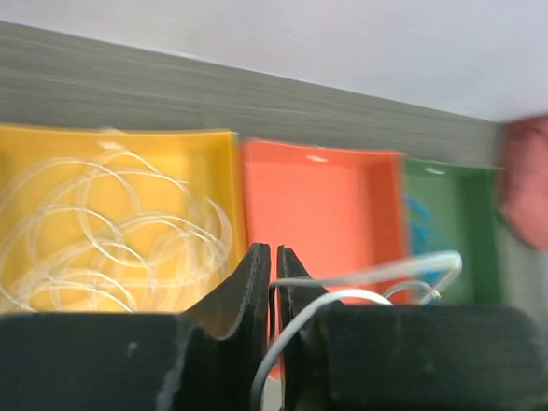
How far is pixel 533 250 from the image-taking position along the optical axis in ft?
1.990

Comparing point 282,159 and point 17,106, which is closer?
point 17,106

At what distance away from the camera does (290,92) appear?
409 millimetres

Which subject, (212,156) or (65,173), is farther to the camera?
(212,156)

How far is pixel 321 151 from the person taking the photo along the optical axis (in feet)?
1.117

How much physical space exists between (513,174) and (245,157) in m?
0.459

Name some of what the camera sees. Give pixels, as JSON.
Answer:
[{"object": "thin white cable", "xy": [372, 273]}]

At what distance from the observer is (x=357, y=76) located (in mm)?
415

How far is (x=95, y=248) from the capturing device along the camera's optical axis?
29.1cm

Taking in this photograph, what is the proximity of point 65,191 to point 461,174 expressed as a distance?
46.6 centimetres

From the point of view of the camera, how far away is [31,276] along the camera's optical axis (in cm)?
26.8

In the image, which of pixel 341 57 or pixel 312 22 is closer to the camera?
pixel 312 22

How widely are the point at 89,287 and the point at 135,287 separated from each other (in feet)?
0.114

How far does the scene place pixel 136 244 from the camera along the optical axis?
12.06 inches

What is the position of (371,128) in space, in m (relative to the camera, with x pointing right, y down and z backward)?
(0.123, -0.097, -0.462)

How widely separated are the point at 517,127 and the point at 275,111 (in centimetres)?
45.5

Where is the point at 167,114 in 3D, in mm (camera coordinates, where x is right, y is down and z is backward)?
(-98, -84, -339)

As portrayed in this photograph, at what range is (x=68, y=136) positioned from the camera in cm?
24.7
